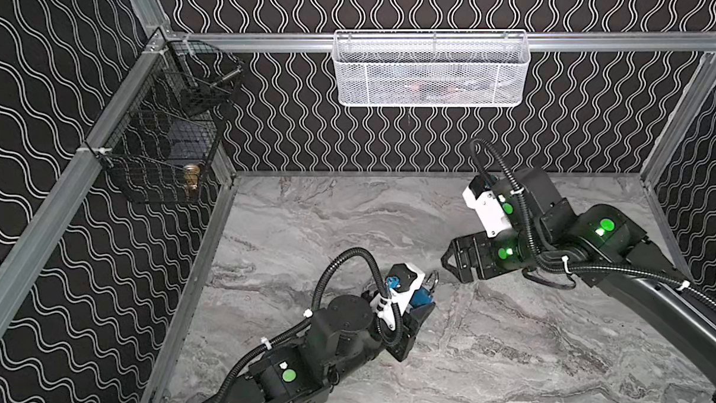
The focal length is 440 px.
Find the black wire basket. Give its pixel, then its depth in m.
(156, 148), 0.942 m
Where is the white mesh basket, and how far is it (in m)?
(495, 78), 0.883 m
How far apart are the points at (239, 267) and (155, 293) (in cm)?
17.7
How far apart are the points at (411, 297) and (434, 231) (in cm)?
49.5
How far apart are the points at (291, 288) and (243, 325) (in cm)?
12.5
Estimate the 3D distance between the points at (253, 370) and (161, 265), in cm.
56.1
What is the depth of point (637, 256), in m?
0.47
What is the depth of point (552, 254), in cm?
49.8
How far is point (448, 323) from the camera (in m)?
0.95
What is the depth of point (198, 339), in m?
0.93
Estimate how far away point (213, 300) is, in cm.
98.4
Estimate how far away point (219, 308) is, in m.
0.98
